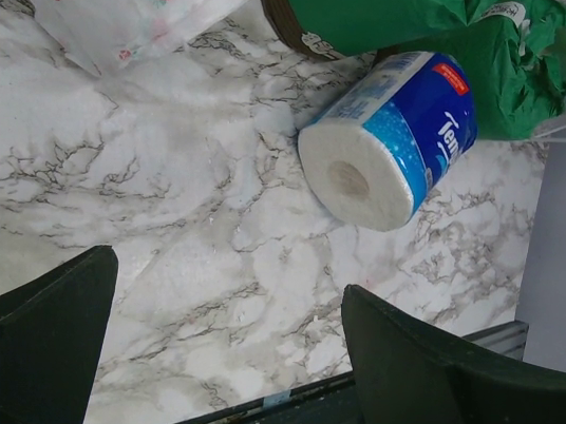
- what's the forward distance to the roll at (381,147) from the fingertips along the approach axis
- 154 mm.
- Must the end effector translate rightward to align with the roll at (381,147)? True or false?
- True.
